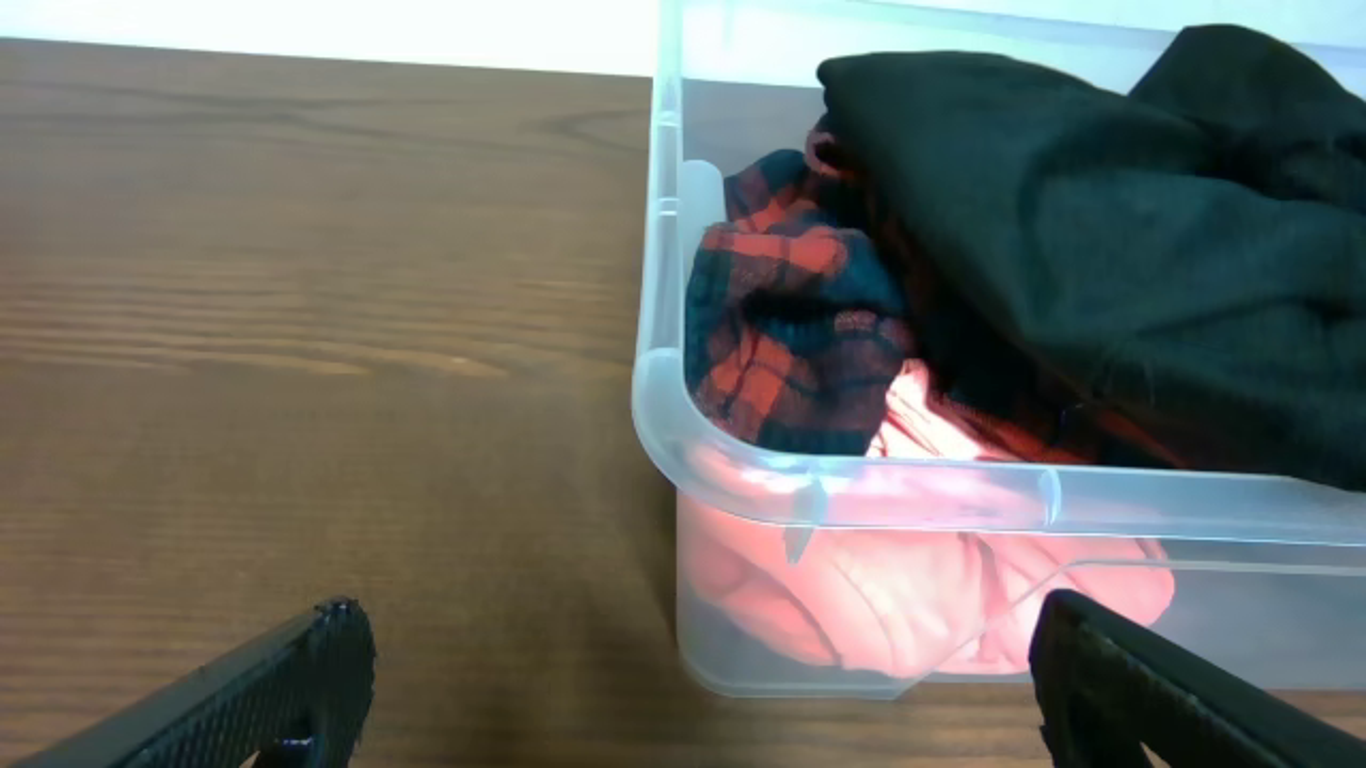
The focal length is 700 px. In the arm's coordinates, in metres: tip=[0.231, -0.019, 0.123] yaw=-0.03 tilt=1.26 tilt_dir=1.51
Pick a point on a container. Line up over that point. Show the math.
Container: pixel (1260, 534)
Spot straight below the gripper: below the image
Error right in the image ≈ 0.105 m
Error up in the image ≈ 0.026 m
Image right, in the arm's axes = (cos(yaw), sin(yaw)) = (cos(-0.03), sin(-0.03)) = (1.000, -0.030)
Image up, in the arm's axes = (-sin(yaw), cos(yaw)) = (0.030, 1.000)
Move = error right × image right + error up × image up = 0.105 × (1.000, -0.030) + 0.026 × (0.030, 1.000) = (0.106, 0.023) m
Target = tip + move = (0.231, -0.019) + (0.106, 0.023) = (0.337, 0.004) m
Length of the move = √(0.106² + 0.023²) = 0.108 m
Lined up to begin with (within 0.02 m)? 0.108 ≥ 0.02, so no
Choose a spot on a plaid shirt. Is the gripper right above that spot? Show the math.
Plaid shirt: pixel (822, 301)
Spot straight below the gripper: below the image
Error right in the image ≈ 0.043 m
Error up in the image ≈ 0.119 m
Image right, in the arm's axes = (cos(yaw), sin(yaw)) = (cos(-0.03), sin(-0.03)) = (1.000, -0.030)
Image up, in the arm's axes = (-sin(yaw), cos(yaw)) = (0.030, 1.000)
Move = error right × image right + error up × image up = 0.043 × (1.000, -0.030) + 0.119 × (0.030, 1.000) = (0.047, 0.118) m
Target = tip + move = (0.231, -0.019) + (0.047, 0.118) = (0.278, 0.099) m
Length of the move = √(0.047² + 0.118²) = 0.127 m
Lined up (within 0.02 m)? 0.127 ≥ 0.02, so no
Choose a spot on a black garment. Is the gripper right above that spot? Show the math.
Black garment: pixel (1168, 280)
Spot straight below the gripper: below the image
Error right in the image ≈ 0.107 m
Error up in the image ≈ 0.082 m
Image right, in the arm's axes = (cos(yaw), sin(yaw)) = (cos(-0.03), sin(-0.03)) = (1.000, -0.030)
Image up, in the arm's axes = (-sin(yaw), cos(yaw)) = (0.030, 1.000)
Move = error right × image right + error up × image up = 0.107 × (1.000, -0.030) + 0.082 × (0.030, 1.000) = (0.109, 0.079) m
Target = tip + move = (0.231, -0.019) + (0.109, 0.079) = (0.340, 0.060) m
Length of the move = √(0.109² + 0.079²) = 0.135 m
Lined up (within 0.02 m)? 0.135 ≥ 0.02, so no
